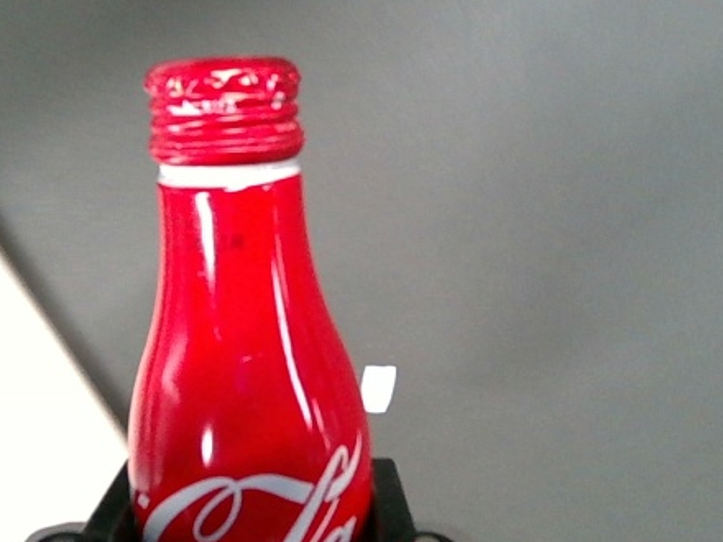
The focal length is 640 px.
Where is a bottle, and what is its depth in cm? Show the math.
Pixel: (248, 468)
Opposite edges: (142, 361), (349, 361)
Size in pixels = 349 - 142 = 207 px
Real size ≈ 3.7 cm
Distance from the camera = focal length × real size / size in pixels = 640 × 3.7 / 207 = 11.4 cm
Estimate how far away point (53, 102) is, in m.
0.346
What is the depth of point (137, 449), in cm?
11.6
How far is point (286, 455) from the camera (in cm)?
10.6
